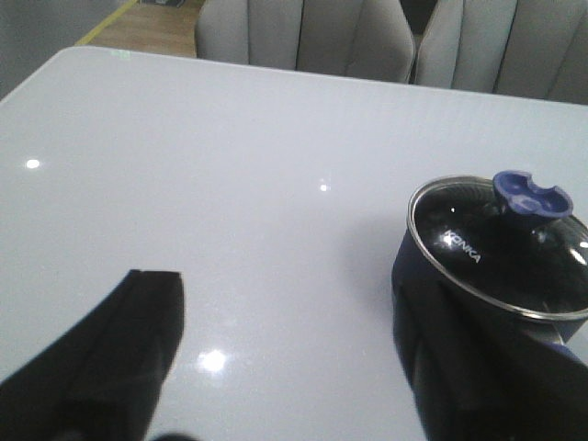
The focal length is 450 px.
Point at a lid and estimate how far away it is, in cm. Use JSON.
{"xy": [505, 238], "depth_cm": 36.6}
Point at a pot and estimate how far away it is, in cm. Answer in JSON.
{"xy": [491, 270], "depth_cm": 34.7}
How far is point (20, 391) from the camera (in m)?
0.067
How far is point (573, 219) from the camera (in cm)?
41.9
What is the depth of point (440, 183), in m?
0.439
